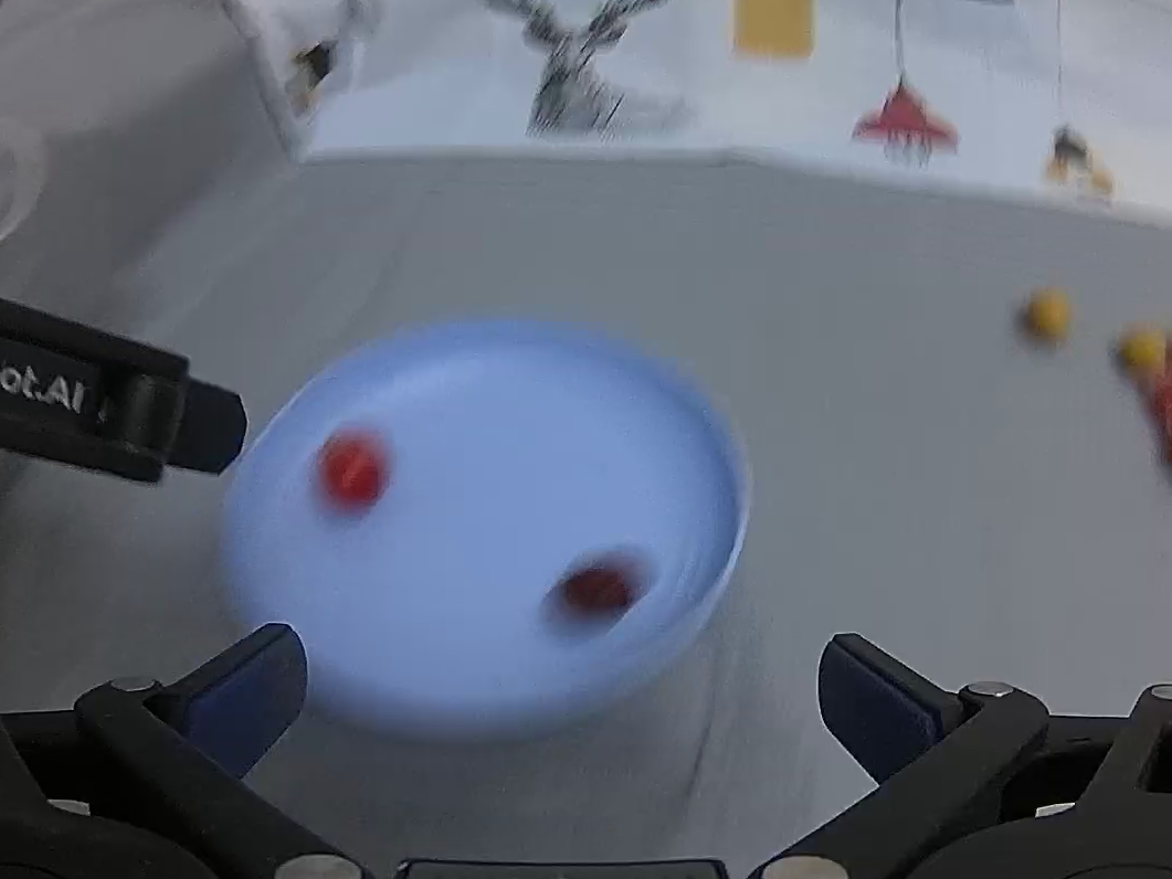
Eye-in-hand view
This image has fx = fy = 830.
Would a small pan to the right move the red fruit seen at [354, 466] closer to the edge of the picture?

Yes.

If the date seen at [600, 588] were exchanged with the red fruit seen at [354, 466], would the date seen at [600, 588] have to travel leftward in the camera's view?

Yes.

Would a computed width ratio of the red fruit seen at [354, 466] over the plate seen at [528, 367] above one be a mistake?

Yes.

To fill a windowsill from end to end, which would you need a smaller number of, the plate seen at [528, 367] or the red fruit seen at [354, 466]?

The plate.

